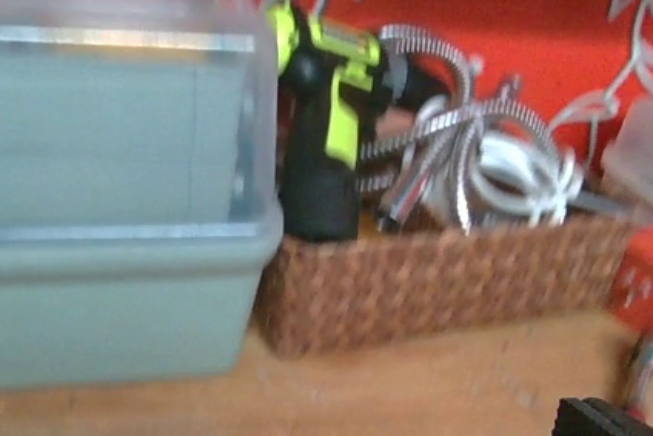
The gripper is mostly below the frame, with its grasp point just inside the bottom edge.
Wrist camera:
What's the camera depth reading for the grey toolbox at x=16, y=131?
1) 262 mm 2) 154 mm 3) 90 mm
1
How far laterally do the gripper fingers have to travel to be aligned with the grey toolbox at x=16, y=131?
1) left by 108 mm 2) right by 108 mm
1
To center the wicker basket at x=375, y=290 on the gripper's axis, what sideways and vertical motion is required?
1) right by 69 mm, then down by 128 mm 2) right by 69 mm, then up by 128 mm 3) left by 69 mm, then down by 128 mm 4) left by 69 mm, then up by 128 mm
1
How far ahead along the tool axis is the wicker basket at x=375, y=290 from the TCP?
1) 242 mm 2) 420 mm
1
